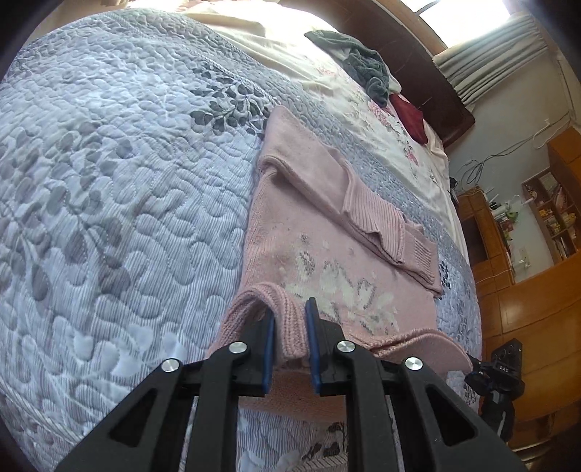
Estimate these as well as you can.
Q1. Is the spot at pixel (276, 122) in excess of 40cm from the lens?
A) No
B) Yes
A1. A)

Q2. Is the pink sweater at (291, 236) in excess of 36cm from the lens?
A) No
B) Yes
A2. A)

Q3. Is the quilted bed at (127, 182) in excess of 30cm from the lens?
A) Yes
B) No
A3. B)

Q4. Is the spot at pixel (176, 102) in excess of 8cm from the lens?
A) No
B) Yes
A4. B)

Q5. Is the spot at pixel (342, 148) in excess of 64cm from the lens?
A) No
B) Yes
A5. A)

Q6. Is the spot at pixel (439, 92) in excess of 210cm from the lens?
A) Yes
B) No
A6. B)

